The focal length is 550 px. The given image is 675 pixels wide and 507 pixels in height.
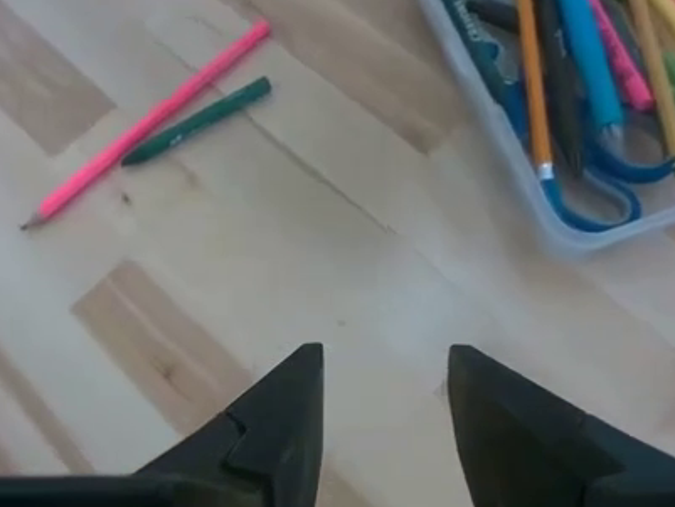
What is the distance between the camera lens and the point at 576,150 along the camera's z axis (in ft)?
0.84

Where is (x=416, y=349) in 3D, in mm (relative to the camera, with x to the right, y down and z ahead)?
(35, 43, 245)

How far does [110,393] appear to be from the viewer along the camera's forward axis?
0.24 meters

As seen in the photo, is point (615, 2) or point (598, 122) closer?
point (598, 122)

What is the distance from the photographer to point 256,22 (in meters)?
0.32

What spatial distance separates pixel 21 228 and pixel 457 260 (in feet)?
0.72

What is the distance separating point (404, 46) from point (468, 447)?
0.26 metres

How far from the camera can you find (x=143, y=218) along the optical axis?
275mm

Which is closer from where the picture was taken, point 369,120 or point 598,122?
point 598,122

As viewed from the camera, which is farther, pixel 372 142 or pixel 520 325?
pixel 372 142

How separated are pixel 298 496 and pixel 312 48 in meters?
0.28

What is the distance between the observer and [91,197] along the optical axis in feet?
0.92

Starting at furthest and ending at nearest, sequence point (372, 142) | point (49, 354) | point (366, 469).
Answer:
point (372, 142) > point (49, 354) > point (366, 469)

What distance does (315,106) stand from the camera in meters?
0.29

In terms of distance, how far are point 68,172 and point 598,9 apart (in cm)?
28.6

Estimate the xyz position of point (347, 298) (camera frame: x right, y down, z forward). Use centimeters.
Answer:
(0.5, 2.1, 25.5)

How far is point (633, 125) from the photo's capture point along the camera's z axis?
27.0 cm

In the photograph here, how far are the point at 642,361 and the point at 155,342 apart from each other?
21.9cm

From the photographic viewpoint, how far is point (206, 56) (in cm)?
31.1

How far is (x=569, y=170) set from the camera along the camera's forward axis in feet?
0.86

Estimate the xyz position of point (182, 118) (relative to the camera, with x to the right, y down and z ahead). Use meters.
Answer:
(-0.084, -0.073, 0.297)

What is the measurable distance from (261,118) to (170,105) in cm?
5.0

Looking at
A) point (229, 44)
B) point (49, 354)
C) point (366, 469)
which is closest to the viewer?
point (366, 469)
